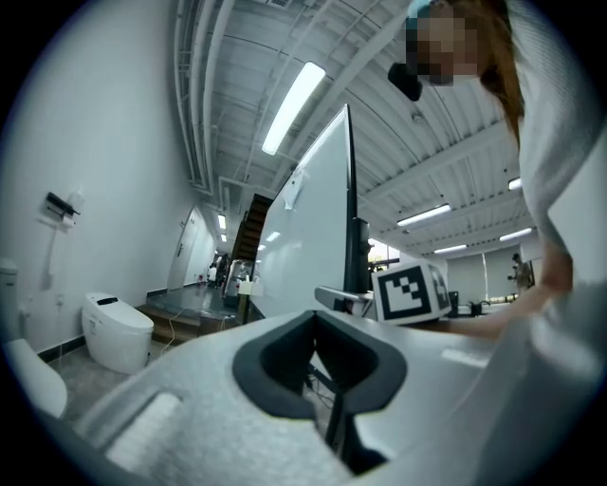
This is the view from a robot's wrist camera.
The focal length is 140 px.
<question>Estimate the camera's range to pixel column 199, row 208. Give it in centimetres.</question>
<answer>300 centimetres</answer>
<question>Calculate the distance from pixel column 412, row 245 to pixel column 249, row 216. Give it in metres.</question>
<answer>4.77 metres</answer>
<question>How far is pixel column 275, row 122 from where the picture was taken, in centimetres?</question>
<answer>119 centimetres</answer>
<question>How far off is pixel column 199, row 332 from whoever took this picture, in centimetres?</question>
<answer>138 centimetres</answer>
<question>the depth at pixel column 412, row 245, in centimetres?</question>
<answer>395 centimetres</answer>
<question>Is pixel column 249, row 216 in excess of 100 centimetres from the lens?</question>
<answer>yes</answer>
